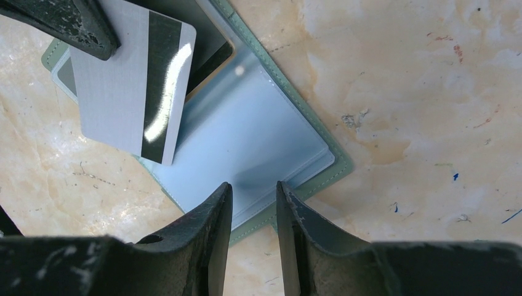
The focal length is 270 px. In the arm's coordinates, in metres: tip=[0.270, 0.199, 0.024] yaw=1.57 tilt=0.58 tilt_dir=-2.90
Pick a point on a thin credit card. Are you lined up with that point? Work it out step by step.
Thin credit card: at (131, 86)
Where the gripper would land: (255, 183)
Offset right in the picture ≈ -0.058 m
Offset up in the picture ≈ 0.054 m
Picture right, in the arm's axes = (cos(yaw), sin(yaw)) = (cos(1.57), sin(1.57)) = (0.001, 1.000)
Picture up, in the arm's axes = (-sin(yaw), cos(yaw)) = (-1.000, 0.001)
Move = offset right × picture right + offset up × picture up = -0.058 × (0.001, 1.000) + 0.054 × (-1.000, 0.001) = (-0.054, -0.058) m
New position = tip + move = (0.270, 0.199) + (-0.054, -0.058) = (0.216, 0.141) m
Distance to move = √((-0.054)² + (-0.058)²) = 0.079 m
Lined up (within 0.02 m)? 0.079 ≥ 0.02, so no
